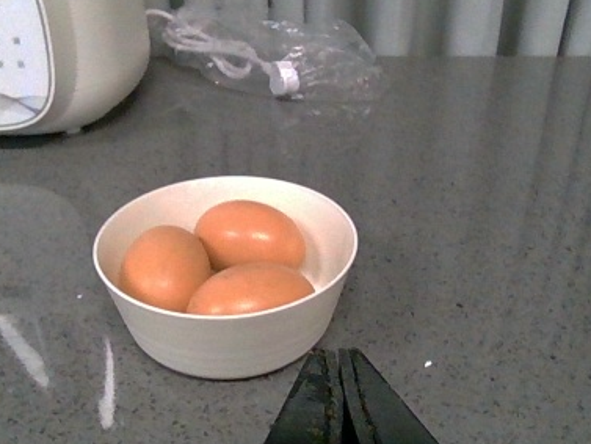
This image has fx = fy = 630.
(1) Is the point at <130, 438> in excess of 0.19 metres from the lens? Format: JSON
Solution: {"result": true}
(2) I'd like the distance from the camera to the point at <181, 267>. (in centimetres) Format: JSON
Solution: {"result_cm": 27.4}
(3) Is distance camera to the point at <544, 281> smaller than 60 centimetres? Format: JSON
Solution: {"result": true}
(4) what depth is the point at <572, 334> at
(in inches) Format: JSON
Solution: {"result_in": 11.7}
